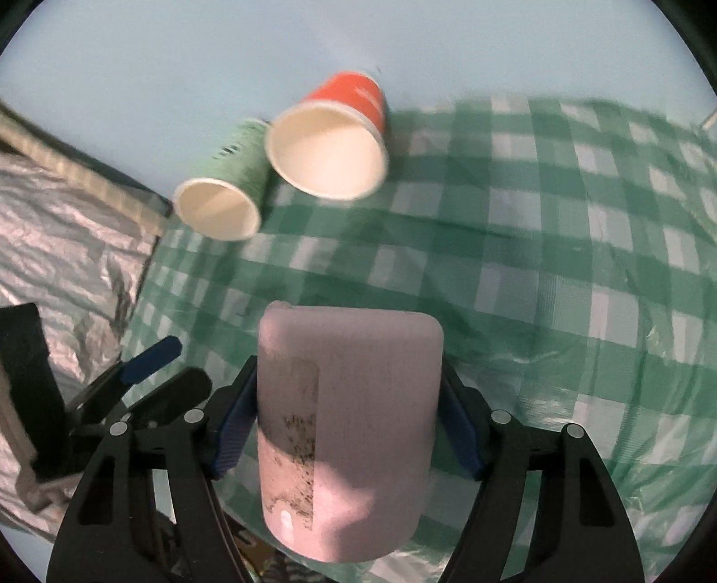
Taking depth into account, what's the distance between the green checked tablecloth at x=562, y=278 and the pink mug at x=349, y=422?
approx 13.7 cm
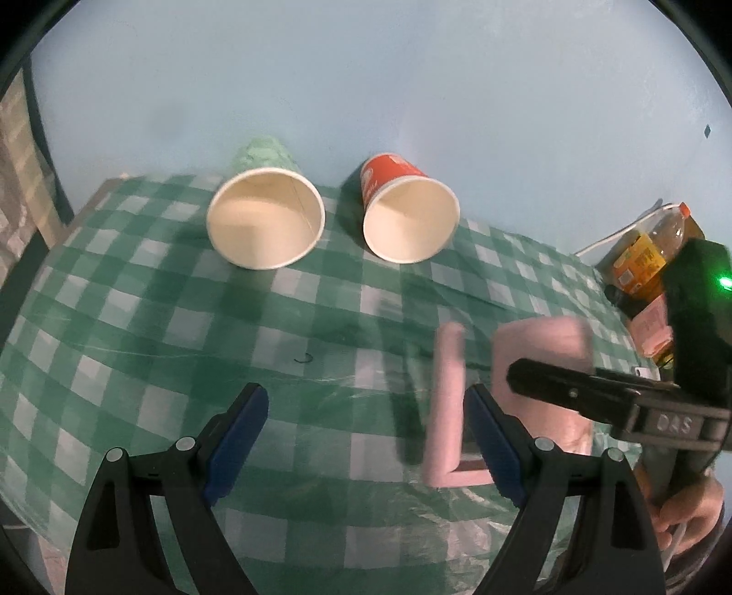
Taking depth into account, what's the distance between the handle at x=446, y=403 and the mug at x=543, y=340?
approx 6.5 cm
